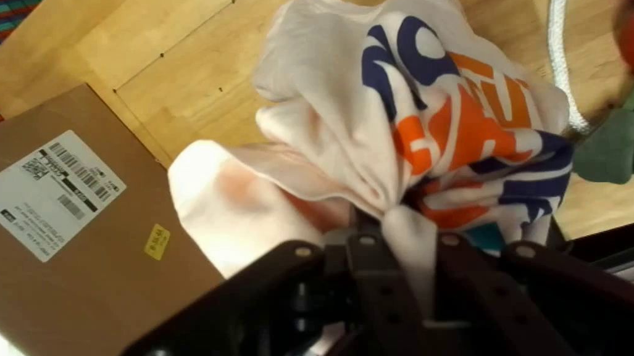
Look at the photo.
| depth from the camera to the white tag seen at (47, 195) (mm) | 523 |
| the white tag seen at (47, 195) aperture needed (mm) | 102 |
